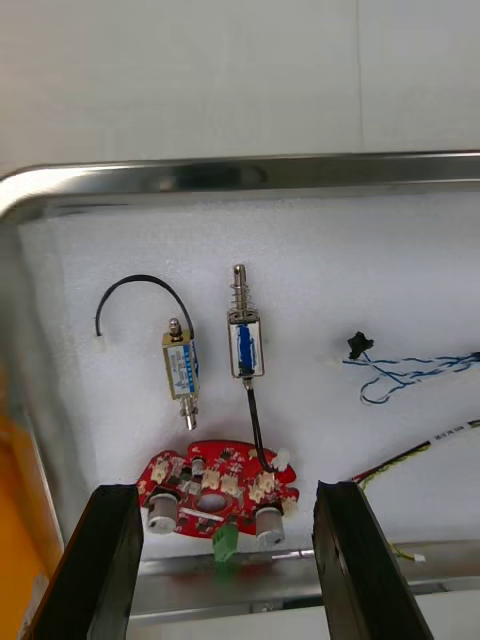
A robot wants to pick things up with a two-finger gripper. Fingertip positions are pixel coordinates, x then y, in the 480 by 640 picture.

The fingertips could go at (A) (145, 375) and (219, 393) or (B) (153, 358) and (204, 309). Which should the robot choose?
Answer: A

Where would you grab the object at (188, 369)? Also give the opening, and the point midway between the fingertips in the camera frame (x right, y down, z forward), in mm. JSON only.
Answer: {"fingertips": [[150, 374], [215, 373]], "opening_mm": 33, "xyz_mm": [-24, 32, 198]}

